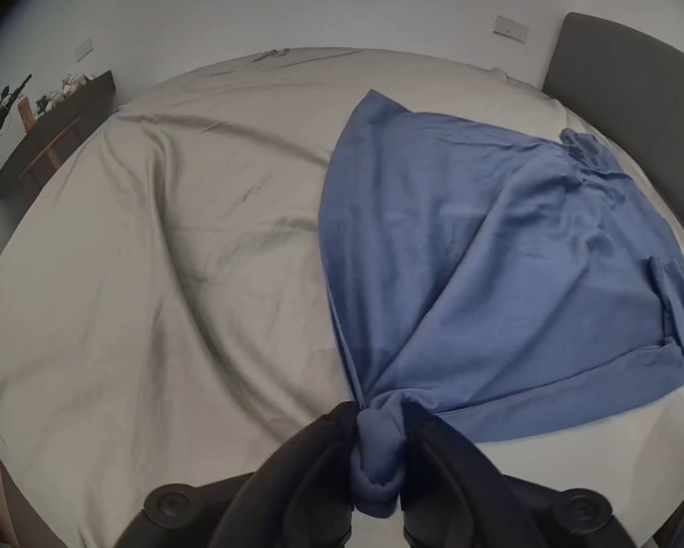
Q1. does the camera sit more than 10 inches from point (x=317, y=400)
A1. nope

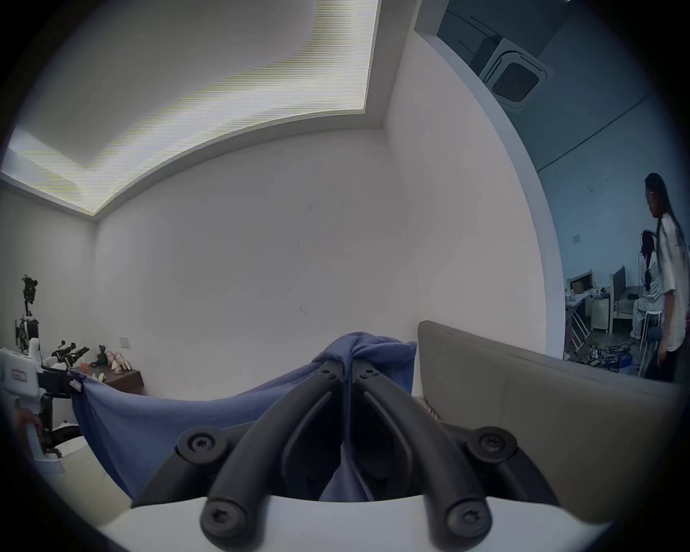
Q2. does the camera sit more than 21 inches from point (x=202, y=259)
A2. yep

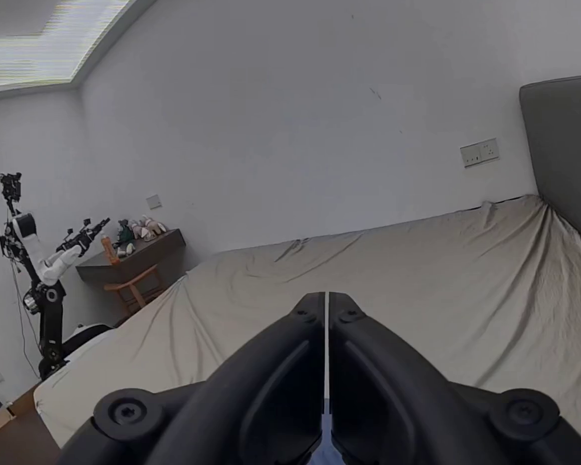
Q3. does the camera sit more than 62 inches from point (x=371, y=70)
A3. nope

